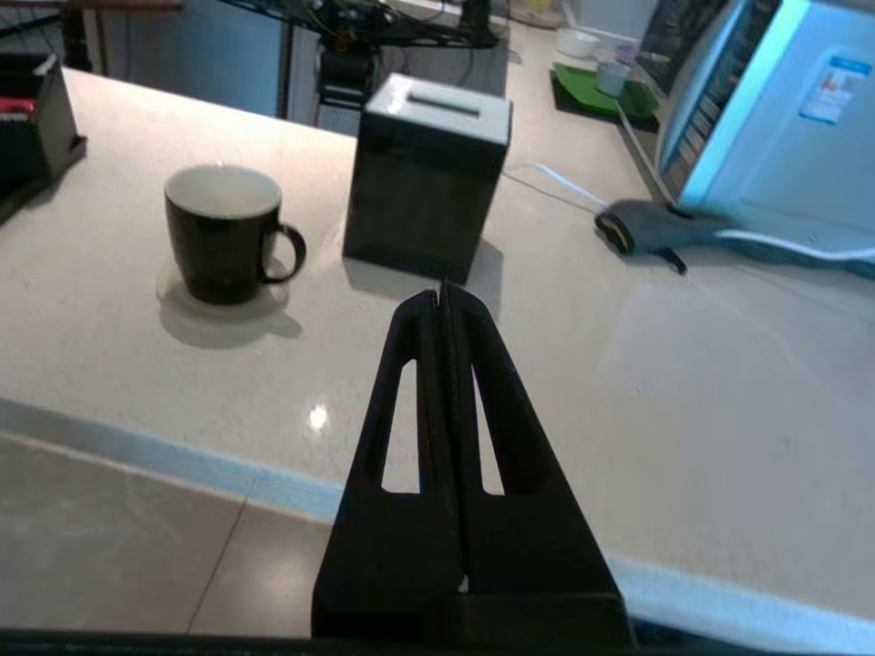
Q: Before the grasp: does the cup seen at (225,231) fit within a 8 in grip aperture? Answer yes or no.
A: yes
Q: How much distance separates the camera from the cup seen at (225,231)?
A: That's 44.1 cm.
